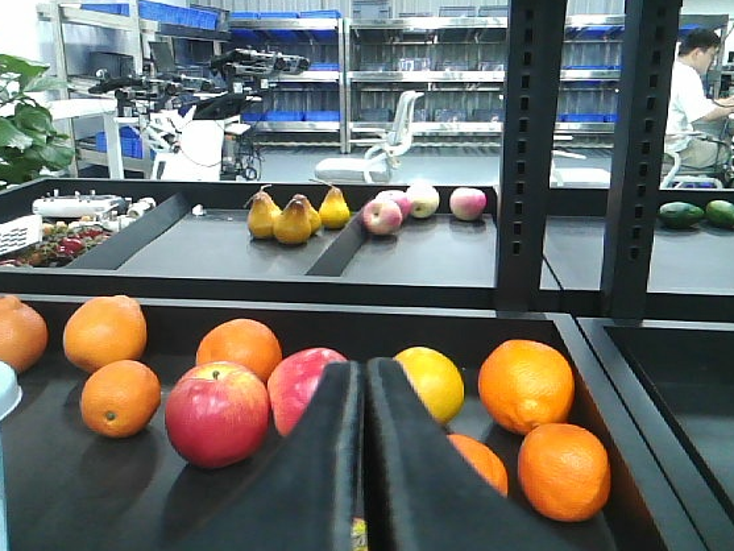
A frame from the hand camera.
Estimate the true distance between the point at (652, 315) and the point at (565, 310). 10.7cm
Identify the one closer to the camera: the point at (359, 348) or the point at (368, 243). the point at (359, 348)
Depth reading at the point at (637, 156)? 72.9cm
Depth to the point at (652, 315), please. 85.5cm
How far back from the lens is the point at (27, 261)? 114.5cm
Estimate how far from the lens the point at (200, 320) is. 81.8cm
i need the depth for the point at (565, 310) 87.0cm
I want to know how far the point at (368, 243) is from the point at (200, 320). 55.7cm
